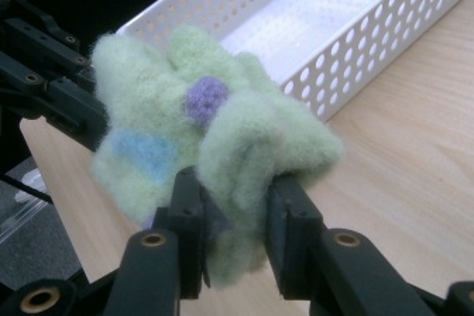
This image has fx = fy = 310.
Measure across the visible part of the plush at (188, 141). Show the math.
Actual size ≈ 7.5 cm
Edges: (128, 216), (256, 59)
Apparent size = sqrt((256 - 128)^2 + (216 - 59)^2) = 203 px
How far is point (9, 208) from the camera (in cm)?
142.3
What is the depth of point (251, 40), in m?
0.37
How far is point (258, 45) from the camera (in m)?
0.36
